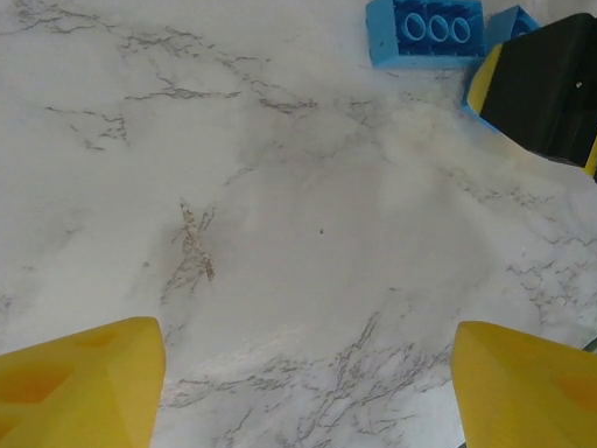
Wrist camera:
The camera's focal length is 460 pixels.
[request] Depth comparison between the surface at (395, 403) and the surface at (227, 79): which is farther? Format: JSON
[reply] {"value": "surface at (395, 403)"}
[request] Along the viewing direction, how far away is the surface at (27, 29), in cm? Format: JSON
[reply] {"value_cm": 15.8}
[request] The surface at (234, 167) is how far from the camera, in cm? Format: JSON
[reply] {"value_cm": 19.7}
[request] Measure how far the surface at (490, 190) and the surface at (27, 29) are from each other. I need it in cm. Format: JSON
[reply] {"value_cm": 24.8}
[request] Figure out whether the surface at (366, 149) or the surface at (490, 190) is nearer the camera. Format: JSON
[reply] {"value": "surface at (366, 149)"}
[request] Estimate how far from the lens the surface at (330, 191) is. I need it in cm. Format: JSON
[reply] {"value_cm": 22.1}
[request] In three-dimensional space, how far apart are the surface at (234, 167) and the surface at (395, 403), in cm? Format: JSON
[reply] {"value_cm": 15.0}
